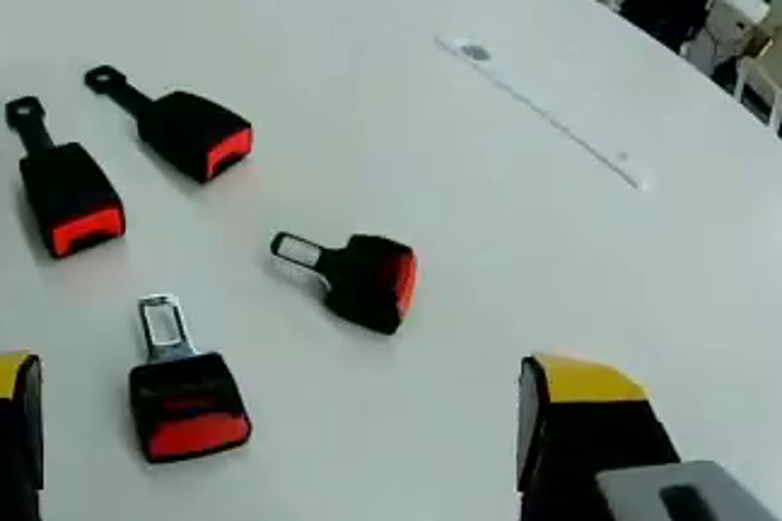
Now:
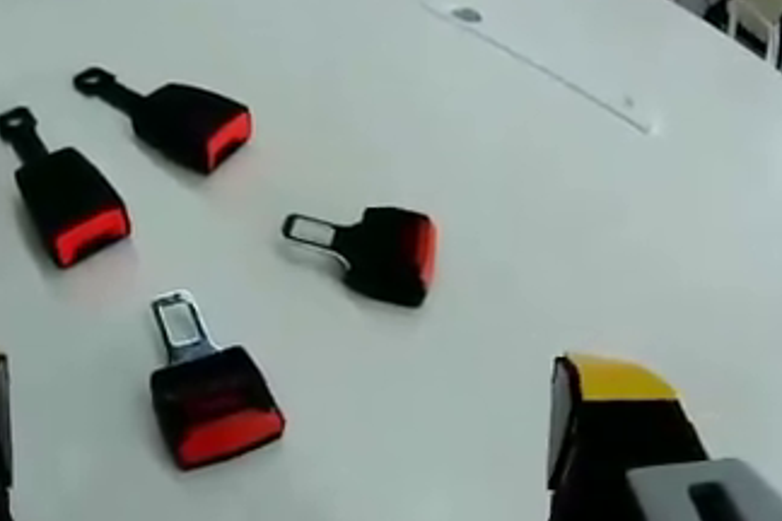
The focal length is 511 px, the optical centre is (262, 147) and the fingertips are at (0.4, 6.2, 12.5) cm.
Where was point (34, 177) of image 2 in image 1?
[38, 167]
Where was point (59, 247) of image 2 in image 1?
[54, 238]
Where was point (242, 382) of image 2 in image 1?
[216, 386]
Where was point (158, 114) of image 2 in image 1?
[163, 119]
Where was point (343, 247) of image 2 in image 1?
[327, 269]
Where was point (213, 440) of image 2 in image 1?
[183, 438]
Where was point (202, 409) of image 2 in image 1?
[175, 408]
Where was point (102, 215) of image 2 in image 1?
[99, 212]
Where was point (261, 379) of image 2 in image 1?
[234, 386]
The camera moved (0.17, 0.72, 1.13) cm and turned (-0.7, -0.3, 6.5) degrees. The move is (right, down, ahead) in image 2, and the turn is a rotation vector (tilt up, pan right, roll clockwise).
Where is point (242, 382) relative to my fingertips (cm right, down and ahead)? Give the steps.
Match in image 1: (216, 386)
Lens distortion: too large to triangulate
Depth ≈ 21.0 cm
Right of the camera ≈ -0.9 cm
Down from the camera ≈ 10.5 cm
Offset = (right, down, depth) − fingertips = (-0.9, 10.5, 21.0) − (0.4, 6.2, 12.5) = (-1.3, 4.3, 8.5) cm
Between the fingers? no
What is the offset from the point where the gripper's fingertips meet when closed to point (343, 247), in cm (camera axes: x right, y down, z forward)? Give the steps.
Match in image 1: (327, 269)
Lens distortion: small
Corrected for the turn = (327, 269) rotated by (0.7, 0.3, -6.5) degrees = (343, 254)
Disparity in y = 254 − 247 = 7 px, too small to triangulate
Depth ≈ 28.4 cm
Right of the camera ≈ 4.6 cm
Down from the camera ≈ 5.7 cm
Offset = (right, down, depth) − fingertips = (4.6, 5.7, 28.4) − (0.4, 6.2, 12.5) = (4.2, -0.5, 15.9) cm
Between the fingers? no
